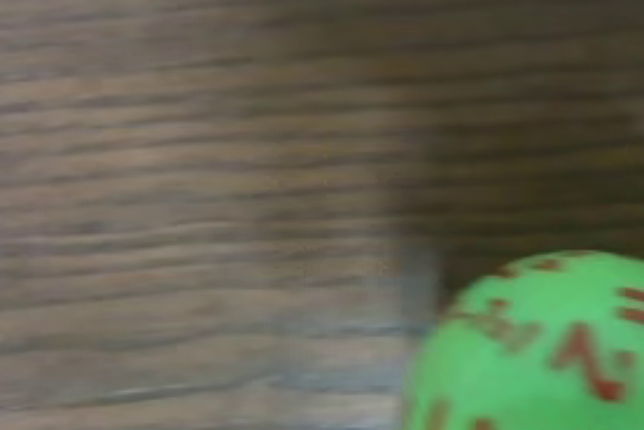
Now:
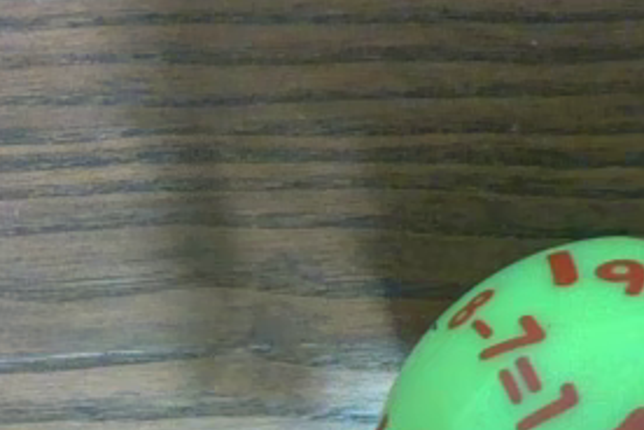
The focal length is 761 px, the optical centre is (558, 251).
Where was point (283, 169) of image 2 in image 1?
[290, 244]
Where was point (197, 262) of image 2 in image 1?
[226, 316]
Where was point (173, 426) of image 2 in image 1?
out of view
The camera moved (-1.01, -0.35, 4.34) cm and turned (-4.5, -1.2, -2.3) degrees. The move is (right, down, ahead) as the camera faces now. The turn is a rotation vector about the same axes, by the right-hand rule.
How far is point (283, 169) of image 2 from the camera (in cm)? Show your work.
Match in image 1: (290, 244)
Lens distortion: small
With the camera's turn undone = (290, 244) rotated by (4.5, 1.2, 2.3) degrees = (308, 174)
Parallax in x = 308 − 283 = 25 px
Pixels from centre = 308 − 558 = -250 px
Depth = (focal length × move right − pixels from centre × move ahead) / parallax = (761 × (-1.01) − (-250) × 4.34) / 25 = (-768.61 − (-1085)) / 25 = 316.39 / 25 = 12.7 cm
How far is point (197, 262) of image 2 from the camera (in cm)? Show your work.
Match in image 1: (226, 316)
Lens distortion: small
With the camera's turn undone = (226, 316) rotated by (4.5, 1.2, 2.3) degrees = (245, 243)
Parallax in x = 245 − 197 = 48 px
Pixels from centre = 245 − 558 = -313 px
Depth = (focal length × move right − pixels from centre × move ahead) / parallax = (761 × (-1.01) − (-313) × 4.34) / 48 = (-768.61 − (-1358.42)) / 48 = 589.81 / 48 = 12.3 cm
